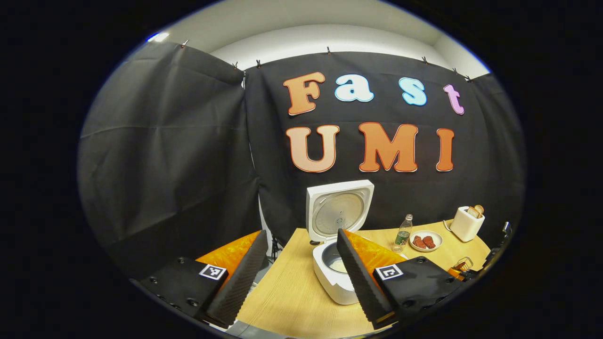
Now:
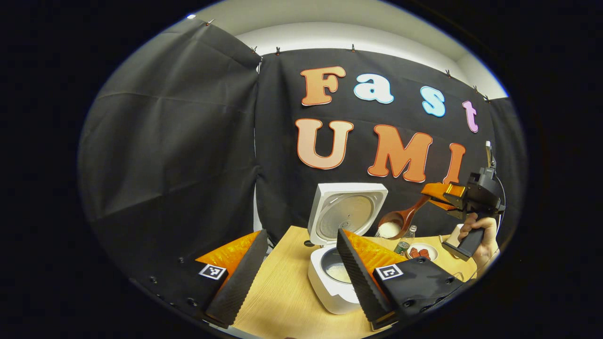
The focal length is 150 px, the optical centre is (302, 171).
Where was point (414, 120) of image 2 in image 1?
[397, 113]
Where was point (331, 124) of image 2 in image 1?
[319, 129]
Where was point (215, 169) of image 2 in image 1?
[220, 184]
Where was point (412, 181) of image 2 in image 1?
[404, 171]
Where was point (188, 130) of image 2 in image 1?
[189, 153]
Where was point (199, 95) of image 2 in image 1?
[192, 120]
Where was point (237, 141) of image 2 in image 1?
[236, 157]
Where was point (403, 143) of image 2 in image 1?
[389, 137]
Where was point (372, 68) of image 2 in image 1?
[350, 69]
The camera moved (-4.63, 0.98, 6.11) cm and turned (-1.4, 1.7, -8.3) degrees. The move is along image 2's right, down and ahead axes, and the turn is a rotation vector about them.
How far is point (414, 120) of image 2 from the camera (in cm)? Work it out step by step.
Same point in image 1: (397, 113)
Lens distortion: too large to triangulate
Depth by eye ≈ 58.6 cm
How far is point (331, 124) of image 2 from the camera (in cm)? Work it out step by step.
Same point in image 1: (319, 129)
Lens distortion: too large to triangulate
Depth by eye ≈ 71.6 cm
